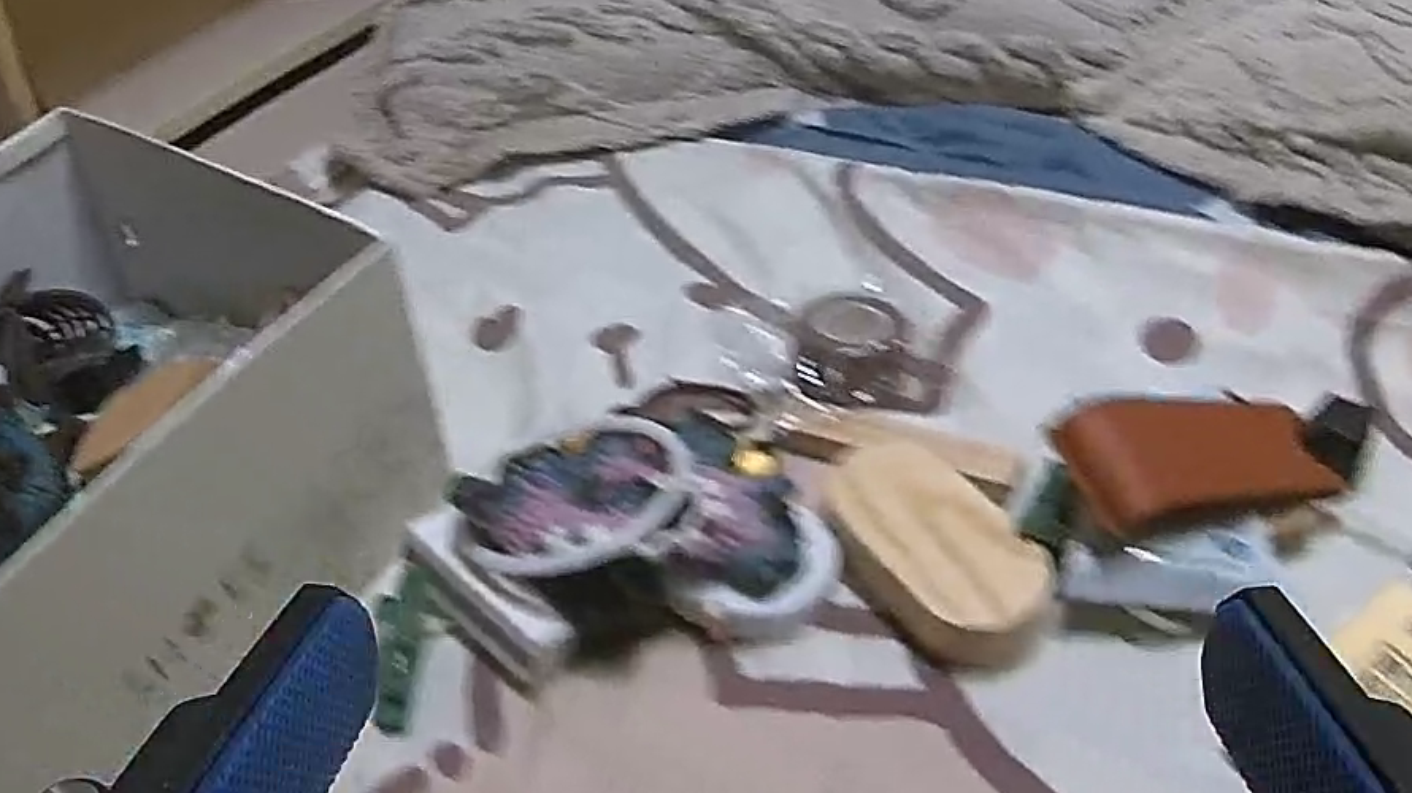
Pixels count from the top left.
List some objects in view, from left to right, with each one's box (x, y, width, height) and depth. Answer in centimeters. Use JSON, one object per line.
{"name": "white small box", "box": [408, 506, 168, 185], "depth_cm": 28.1}
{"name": "white ring", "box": [457, 414, 239, 166], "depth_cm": 30.2}
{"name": "white ring", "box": [671, 500, 170, 142], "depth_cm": 29.6}
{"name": "wooden oval block", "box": [823, 439, 230, 226], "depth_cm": 29.9}
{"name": "brown leather case", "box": [1049, 398, 298, 143], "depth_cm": 28.1}
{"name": "light blue plastic packet", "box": [1057, 519, 223, 100], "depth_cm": 27.1}

